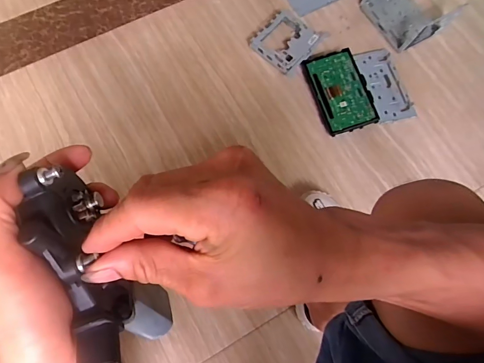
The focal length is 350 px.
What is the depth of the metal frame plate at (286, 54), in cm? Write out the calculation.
Endpoints: (264, 26), (307, 58)
Real span ≈ 13.7 cm
Span in pixels = √((307 - 264)² + (58 - 26)²) = 54 px
Depth = focal length × real span / span in pixels = 350 × 13.7 / 54 = 88.8 cm
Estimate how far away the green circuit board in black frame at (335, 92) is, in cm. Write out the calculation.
Endpoints: (322, 55), (351, 131)
Real span ≈ 19.9 cm
Span in pixels = √((351 - 322)² + (131 - 55)²) = 81 px
Depth = focal length × real span / span in pixels = 350 × 19.9 / 81 = 86.0 cm
